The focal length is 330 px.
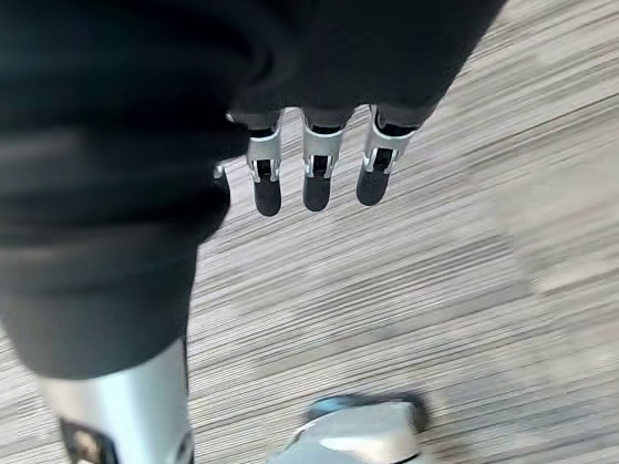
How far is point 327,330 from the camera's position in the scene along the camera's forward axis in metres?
0.556

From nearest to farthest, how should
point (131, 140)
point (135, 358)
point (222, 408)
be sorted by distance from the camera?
point (131, 140) < point (135, 358) < point (222, 408)

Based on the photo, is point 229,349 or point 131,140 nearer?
point 131,140

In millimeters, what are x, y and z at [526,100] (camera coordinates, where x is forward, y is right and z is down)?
(550, 344, -209)

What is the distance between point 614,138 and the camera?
51.0 centimetres

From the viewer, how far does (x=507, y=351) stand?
0.491 m

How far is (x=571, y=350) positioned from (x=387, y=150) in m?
0.501

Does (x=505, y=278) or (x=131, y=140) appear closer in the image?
(x=131, y=140)

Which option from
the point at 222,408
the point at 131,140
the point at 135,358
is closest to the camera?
the point at 131,140

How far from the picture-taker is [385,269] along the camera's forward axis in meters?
0.553

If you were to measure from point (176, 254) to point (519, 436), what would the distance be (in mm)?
581

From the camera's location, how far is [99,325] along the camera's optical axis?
6.0 cm

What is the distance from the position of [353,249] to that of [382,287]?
0.077m

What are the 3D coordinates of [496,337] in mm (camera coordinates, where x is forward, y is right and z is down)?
(498, 270, 153)

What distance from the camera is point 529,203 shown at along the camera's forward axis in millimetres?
520

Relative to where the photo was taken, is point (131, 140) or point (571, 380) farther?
point (571, 380)

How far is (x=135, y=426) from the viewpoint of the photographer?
0.075 m

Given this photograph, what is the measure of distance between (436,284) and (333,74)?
0.510 meters

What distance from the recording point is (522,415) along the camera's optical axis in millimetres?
471

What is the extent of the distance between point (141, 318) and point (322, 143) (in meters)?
0.115

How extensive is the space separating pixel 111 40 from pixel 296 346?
0.565 meters

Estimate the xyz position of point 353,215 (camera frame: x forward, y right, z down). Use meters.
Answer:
(0.582, 0.077, -0.028)

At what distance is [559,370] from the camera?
47.3 centimetres
